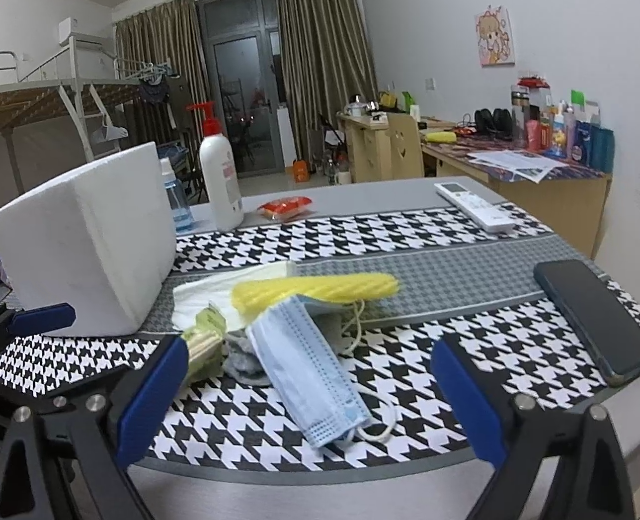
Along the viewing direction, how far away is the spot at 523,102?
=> 0.823 metres
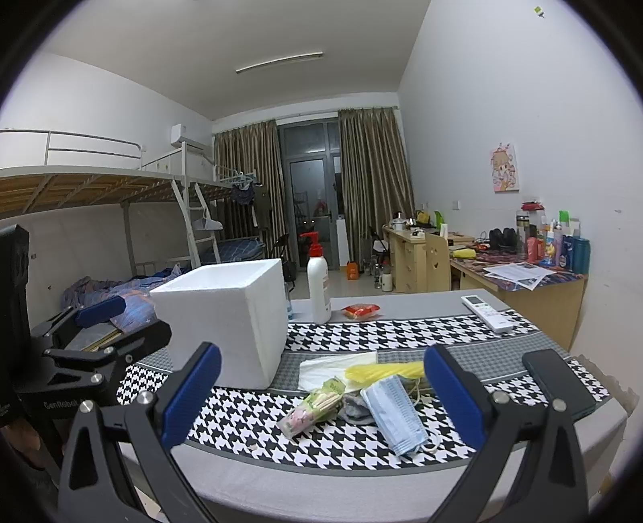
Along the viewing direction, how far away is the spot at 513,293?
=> 0.606 metres
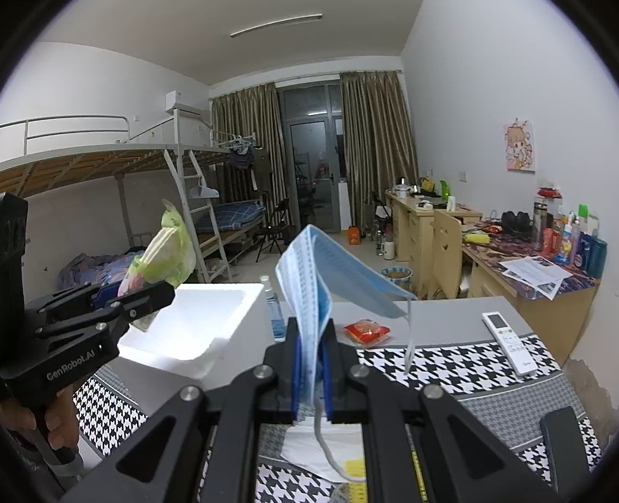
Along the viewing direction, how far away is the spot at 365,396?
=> 0.070 metres
